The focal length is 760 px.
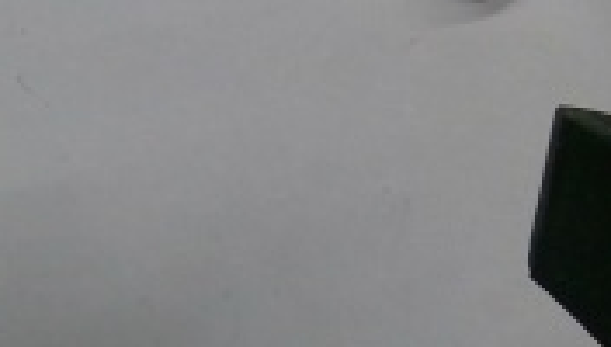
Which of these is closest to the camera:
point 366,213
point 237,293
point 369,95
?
point 237,293

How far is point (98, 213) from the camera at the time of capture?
15.9 centimetres

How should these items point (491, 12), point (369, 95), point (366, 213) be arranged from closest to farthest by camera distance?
point (366, 213)
point (369, 95)
point (491, 12)

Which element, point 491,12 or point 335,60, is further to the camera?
point 491,12

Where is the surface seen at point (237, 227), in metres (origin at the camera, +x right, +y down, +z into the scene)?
(-0.016, 0.012, 0.168)

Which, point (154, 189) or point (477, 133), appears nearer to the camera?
point (154, 189)

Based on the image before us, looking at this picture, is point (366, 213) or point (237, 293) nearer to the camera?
point (237, 293)

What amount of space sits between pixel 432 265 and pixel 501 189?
3.2cm

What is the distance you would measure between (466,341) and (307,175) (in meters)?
0.050

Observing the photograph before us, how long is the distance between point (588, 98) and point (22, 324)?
0.537 feet

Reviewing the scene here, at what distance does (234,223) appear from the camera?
168mm

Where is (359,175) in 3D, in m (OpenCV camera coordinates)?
(0.012, 0.000, 0.186)

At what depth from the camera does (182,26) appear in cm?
19.6

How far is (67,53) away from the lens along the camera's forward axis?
180mm

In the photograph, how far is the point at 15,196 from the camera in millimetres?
155

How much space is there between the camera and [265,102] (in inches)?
7.48

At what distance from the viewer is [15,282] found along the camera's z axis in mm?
145

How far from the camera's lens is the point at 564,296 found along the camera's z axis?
0.104 m

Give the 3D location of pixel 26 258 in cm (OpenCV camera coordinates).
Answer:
(-5.7, 1.8, 14.8)

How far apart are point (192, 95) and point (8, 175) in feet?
0.163

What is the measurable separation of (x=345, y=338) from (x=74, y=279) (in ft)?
0.187

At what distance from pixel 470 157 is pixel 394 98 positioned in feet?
0.079

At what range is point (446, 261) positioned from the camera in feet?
0.587
